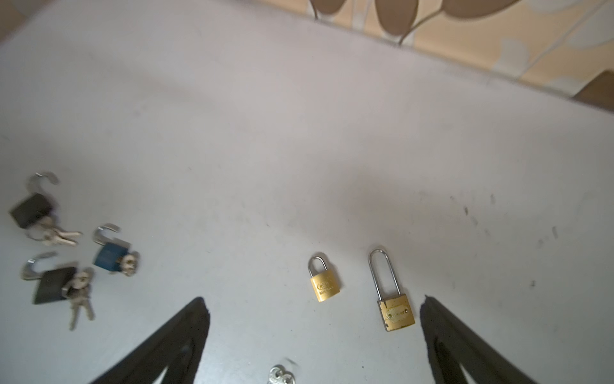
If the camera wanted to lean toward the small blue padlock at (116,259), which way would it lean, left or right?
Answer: left
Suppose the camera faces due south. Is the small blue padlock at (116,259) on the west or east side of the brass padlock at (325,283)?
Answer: east
